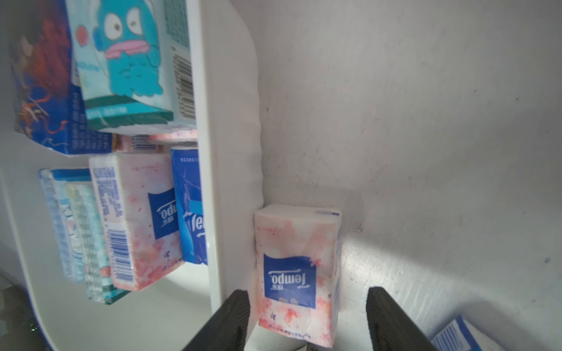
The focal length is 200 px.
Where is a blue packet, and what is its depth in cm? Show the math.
Position in the image: (184, 154)
Endpoints: (184, 146), (193, 263)
Size in the image = √((193 - 184)² + (263 - 146)²) = 117 px
Actual size ≈ 6.8 cm
Distance = focal length × actual size / size in the image = 200 × 6.8 / 117 = 11.6 cm
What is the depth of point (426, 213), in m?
0.11
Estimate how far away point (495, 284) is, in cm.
10.7
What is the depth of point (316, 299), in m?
0.11
